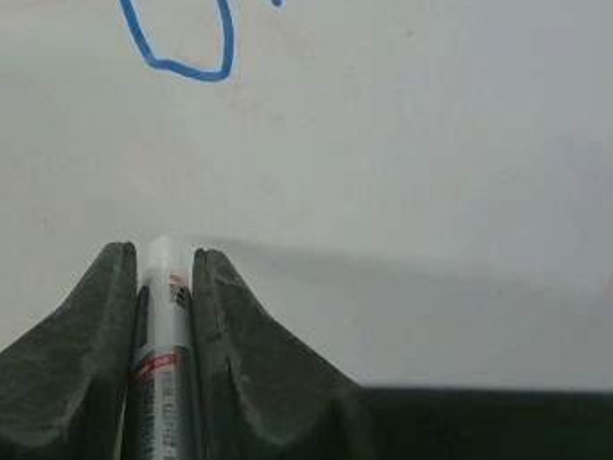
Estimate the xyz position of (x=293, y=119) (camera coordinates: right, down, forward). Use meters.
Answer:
(-0.004, -0.028, 0.196)

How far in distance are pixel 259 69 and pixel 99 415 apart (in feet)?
0.424

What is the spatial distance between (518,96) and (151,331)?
134mm

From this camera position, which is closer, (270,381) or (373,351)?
(270,381)

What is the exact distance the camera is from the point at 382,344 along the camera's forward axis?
223 mm

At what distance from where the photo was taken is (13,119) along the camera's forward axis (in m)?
0.177

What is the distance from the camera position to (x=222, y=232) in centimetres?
20.0

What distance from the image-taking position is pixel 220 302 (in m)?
0.111

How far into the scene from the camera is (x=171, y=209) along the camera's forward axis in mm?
195

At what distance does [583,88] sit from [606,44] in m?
0.013

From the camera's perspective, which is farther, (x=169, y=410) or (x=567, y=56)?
(x=567, y=56)

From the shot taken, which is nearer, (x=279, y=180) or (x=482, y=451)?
(x=482, y=451)

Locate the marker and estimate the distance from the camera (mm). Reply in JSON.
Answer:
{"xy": [160, 353], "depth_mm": 106}

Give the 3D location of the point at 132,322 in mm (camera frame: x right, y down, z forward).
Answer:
(-26, 14, 114)

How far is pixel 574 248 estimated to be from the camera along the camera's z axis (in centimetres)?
22.9

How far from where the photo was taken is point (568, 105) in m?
0.215

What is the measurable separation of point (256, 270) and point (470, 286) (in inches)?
2.37

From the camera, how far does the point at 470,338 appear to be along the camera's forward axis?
0.230 metres
